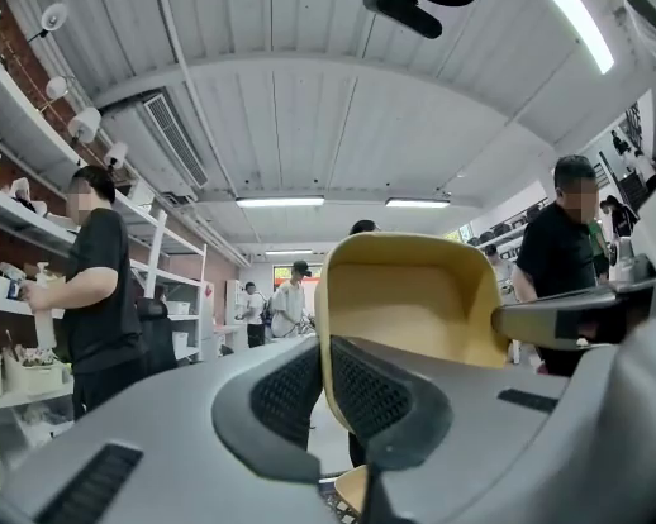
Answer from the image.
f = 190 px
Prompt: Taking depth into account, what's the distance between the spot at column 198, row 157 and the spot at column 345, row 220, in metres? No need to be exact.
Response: 2.97m

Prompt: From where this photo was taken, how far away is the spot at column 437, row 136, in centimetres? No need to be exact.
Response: 188cm

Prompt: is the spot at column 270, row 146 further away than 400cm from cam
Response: no

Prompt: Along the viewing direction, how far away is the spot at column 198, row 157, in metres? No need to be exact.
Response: 1.90m

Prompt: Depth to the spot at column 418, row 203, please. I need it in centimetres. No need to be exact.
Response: 274cm

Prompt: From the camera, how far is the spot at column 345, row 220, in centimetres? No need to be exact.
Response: 405cm

